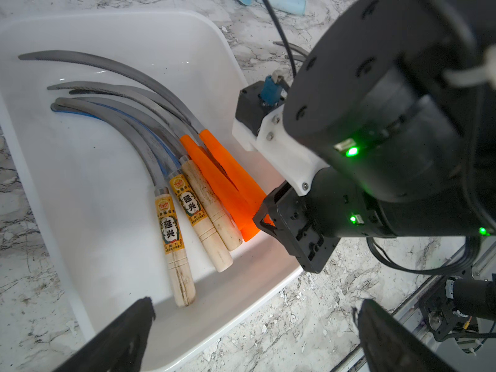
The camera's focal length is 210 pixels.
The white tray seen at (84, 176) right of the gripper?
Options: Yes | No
No
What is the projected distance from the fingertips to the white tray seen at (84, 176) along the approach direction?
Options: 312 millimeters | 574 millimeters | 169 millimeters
169 millimeters
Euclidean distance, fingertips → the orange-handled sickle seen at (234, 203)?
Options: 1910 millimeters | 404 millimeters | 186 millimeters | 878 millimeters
186 millimeters
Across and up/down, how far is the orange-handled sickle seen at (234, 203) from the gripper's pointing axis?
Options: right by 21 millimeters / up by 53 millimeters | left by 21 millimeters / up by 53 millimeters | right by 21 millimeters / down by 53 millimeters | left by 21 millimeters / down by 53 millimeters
left by 21 millimeters / down by 53 millimeters
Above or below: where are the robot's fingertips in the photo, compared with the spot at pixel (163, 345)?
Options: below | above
above
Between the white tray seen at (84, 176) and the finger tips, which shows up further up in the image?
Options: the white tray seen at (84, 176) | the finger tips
the white tray seen at (84, 176)
